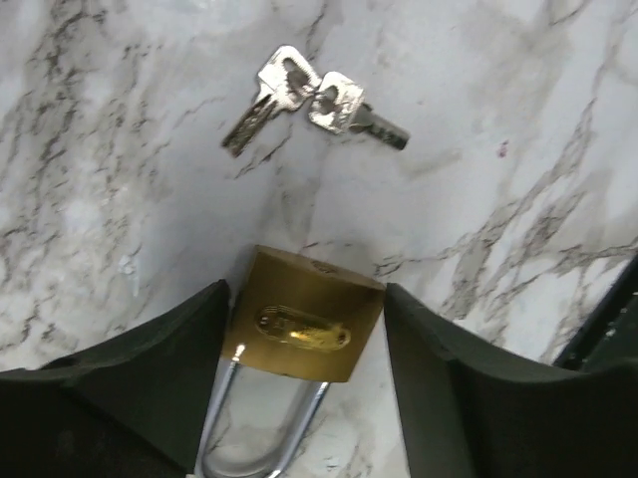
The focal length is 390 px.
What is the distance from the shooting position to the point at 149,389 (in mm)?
83

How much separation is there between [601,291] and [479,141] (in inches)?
4.62

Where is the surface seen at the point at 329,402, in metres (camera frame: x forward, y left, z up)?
(0.184, -0.004, -0.075)

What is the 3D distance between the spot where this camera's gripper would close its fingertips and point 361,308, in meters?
0.023

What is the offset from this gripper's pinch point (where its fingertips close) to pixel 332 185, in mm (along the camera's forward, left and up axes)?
(1, -10, 41)

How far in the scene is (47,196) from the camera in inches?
5.00

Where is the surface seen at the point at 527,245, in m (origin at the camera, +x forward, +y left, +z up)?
(0.184, -0.098, -0.001)

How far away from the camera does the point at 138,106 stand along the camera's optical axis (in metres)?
0.125

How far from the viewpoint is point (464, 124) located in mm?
156

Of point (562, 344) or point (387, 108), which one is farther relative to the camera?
point (562, 344)

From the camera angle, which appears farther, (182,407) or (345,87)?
(345,87)

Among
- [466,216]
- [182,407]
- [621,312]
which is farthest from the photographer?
[621,312]

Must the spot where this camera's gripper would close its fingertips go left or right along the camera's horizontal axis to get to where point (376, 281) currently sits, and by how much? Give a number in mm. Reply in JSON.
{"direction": "right", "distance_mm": 29}

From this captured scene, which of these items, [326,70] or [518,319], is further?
[518,319]

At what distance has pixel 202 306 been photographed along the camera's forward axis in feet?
0.391

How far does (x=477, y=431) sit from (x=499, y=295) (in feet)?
0.467

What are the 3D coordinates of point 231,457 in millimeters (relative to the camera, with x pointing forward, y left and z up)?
(179, 42, -99)

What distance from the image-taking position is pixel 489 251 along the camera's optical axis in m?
0.179

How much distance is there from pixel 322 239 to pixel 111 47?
0.095 m

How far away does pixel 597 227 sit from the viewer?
0.629ft

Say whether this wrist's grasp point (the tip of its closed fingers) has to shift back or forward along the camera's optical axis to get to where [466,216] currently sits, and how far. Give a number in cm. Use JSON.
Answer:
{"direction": "forward", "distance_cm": 2.1}

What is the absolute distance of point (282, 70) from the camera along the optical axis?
0.434 ft

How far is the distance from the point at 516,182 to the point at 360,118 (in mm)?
79

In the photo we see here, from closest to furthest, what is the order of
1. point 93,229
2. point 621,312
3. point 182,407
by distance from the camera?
1. point 182,407
2. point 93,229
3. point 621,312

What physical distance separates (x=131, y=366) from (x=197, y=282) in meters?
0.075

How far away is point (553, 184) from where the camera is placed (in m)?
0.177

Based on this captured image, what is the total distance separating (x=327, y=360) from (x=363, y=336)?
1.7cm
